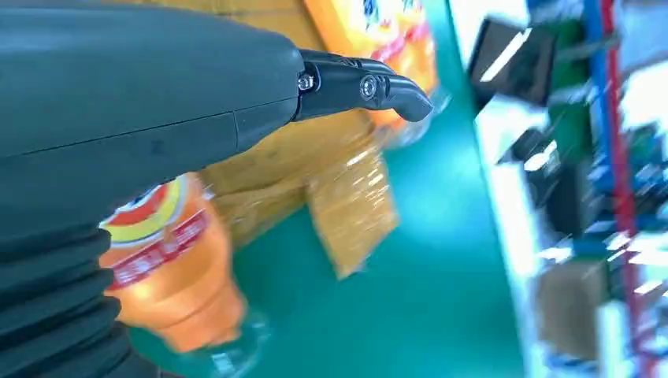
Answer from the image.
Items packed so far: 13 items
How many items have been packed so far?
13 items
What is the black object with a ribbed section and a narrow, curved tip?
It appears to be part of the robot's gripper.
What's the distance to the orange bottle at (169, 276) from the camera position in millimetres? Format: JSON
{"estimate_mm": 173}
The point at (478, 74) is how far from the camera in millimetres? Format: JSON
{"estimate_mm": 592}
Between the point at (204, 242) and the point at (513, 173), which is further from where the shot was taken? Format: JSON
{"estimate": "point at (513, 173)"}
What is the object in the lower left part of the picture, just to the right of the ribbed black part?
An orange bottle
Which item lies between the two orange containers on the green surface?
A cardboard box with tape
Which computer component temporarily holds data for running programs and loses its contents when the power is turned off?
Random-access memory (RAM)
